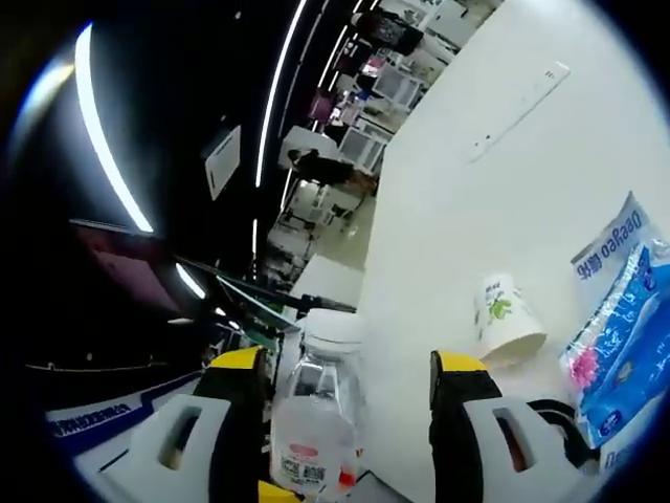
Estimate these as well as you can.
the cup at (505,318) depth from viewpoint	15.2 centimetres
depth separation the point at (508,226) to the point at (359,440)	10.7 centimetres
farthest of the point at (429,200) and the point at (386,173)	The point at (386,173)
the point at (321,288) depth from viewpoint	209.4 centimetres
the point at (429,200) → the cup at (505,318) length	36.7 centimetres
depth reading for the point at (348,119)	291.0 centimetres
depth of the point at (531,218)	20.0 centimetres
